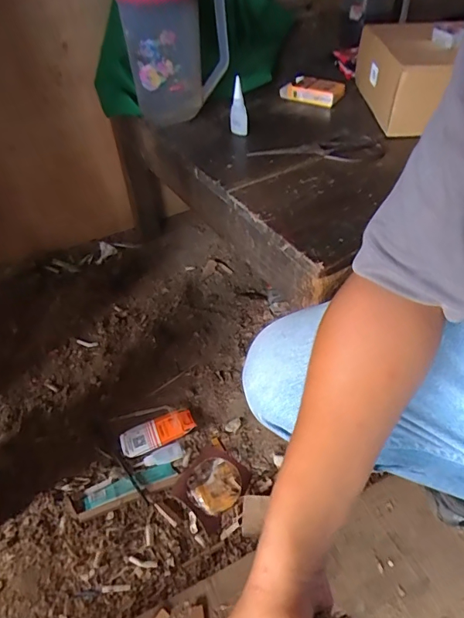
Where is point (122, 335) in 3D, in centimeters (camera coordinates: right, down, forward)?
(-22.7, 5.5, 91.4)

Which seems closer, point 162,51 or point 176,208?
point 162,51

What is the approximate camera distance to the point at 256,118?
33.00 inches

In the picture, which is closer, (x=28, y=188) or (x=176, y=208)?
(x=28, y=188)

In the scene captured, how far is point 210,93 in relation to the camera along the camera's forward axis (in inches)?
32.96

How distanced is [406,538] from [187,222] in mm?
896

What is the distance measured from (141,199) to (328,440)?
0.88m

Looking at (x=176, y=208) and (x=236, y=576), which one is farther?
(x=176, y=208)

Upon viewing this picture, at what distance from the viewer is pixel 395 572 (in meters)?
0.56

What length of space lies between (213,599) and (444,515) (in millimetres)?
323

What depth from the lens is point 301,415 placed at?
0.33 meters

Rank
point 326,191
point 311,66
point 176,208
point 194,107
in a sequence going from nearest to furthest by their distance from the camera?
1. point 326,191
2. point 194,107
3. point 176,208
4. point 311,66

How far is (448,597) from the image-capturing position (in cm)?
54.4

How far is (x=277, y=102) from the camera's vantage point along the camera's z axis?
2.906 ft

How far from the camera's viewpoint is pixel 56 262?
39.91 inches

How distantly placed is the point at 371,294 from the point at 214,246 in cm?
79.5

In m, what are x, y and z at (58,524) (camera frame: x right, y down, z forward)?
(-0.255, 0.317, 0.647)

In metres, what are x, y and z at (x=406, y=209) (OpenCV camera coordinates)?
(0.127, -0.072, 0.321)

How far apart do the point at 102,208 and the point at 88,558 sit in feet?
3.11

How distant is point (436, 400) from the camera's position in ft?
1.22

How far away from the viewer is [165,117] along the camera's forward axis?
0.79 m

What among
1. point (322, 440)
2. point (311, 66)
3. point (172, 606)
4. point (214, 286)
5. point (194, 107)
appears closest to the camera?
point (322, 440)

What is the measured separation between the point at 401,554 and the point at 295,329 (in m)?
0.38
